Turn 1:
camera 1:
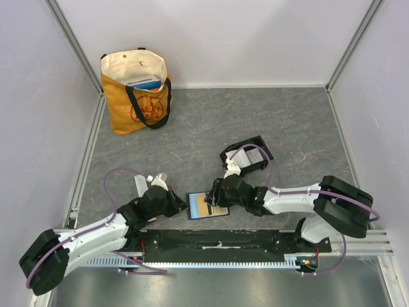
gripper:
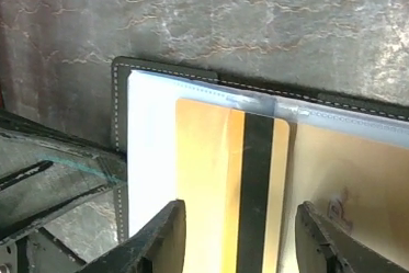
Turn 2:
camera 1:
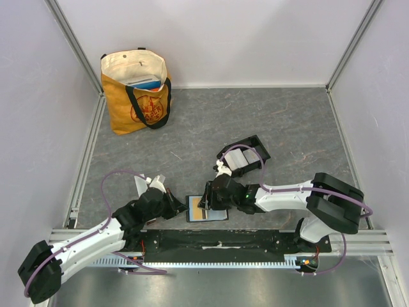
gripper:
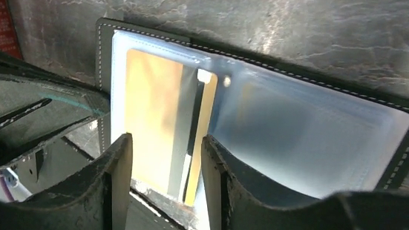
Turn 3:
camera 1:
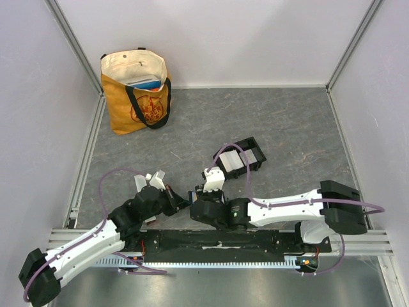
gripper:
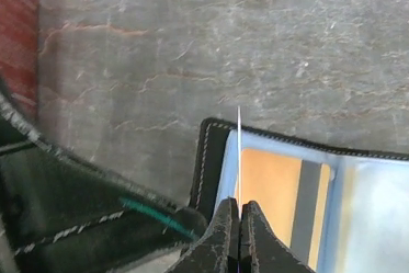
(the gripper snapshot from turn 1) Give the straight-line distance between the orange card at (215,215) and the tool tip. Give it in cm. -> 3.0cm.
